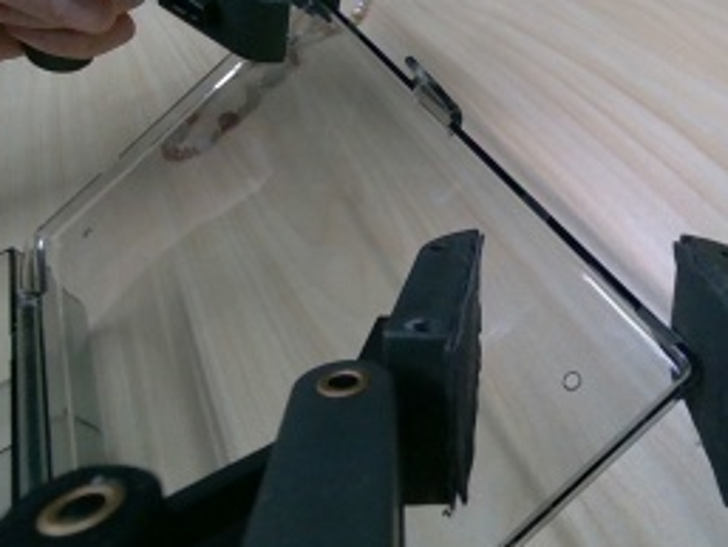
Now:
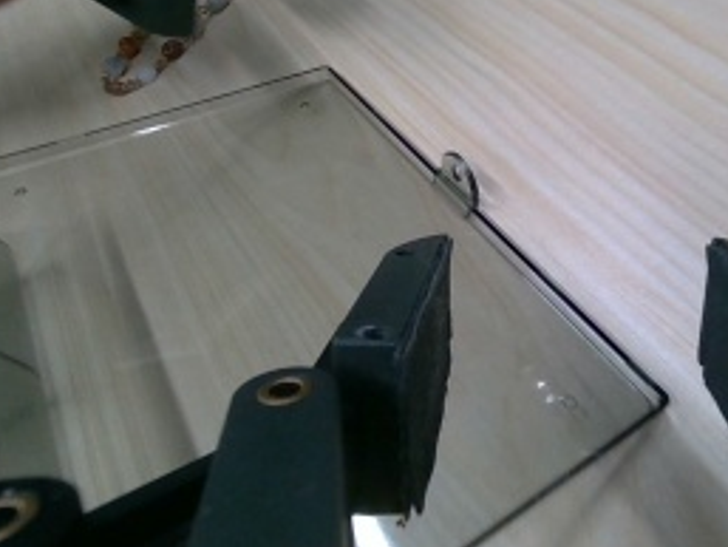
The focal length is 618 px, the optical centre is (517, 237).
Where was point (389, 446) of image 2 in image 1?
on the gripper
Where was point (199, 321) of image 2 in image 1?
[233, 398]
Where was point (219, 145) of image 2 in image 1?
[265, 222]
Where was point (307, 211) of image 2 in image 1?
[341, 297]
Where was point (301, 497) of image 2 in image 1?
on the gripper
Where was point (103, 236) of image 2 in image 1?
[151, 302]
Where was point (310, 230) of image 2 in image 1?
[342, 317]
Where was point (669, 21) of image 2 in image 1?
[695, 139]
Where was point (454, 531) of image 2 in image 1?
out of view
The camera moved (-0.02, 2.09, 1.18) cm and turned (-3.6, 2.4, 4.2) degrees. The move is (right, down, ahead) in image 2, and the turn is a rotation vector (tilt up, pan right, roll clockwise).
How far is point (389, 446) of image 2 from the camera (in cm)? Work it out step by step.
Same point in image 1: it moves with the camera, so can't triangulate
Depth ≈ 7.1 cm
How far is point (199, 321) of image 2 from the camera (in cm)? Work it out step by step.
Same point in image 1: (233, 398)
Lens distortion: small
Corrected for the turn = (233, 398) rotated by (3.6, -2.4, -4.2) degrees = (217, 381)
Parallax in y = 381 − 321 = 60 px
Pixels from centre = 381 − 237 = 144 px
Depth = (focal length × move down − pixels from centre × move ahead) / parallax = (618 × 2.09 − 144 × 1.18) / 60 = (1291.62 − 169.92) / 60 = 1121.7 / 60 = 18.7 cm
